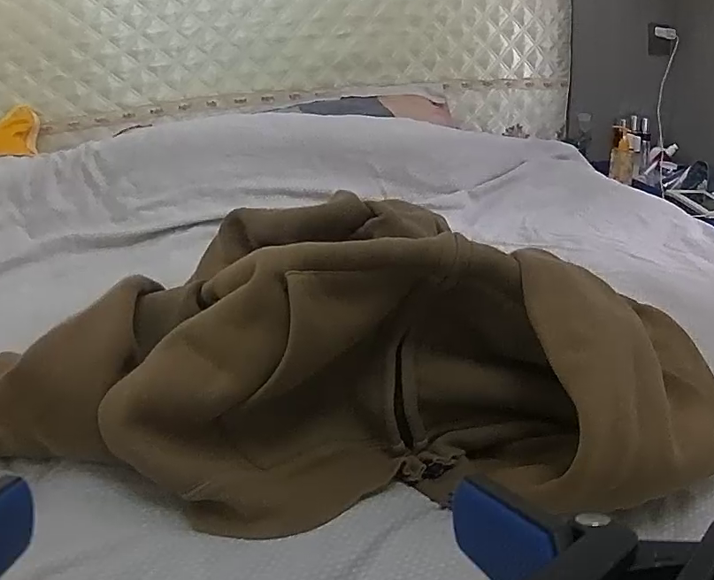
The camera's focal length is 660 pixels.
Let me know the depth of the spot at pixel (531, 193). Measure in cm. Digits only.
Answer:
100.7
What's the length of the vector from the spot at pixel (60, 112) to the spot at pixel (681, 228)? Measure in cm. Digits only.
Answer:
113.1
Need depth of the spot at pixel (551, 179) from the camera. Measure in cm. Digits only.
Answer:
104.0
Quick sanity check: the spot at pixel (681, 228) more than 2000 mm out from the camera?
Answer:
no
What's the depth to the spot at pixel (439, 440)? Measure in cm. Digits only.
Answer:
43.5
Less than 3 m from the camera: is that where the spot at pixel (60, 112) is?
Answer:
yes
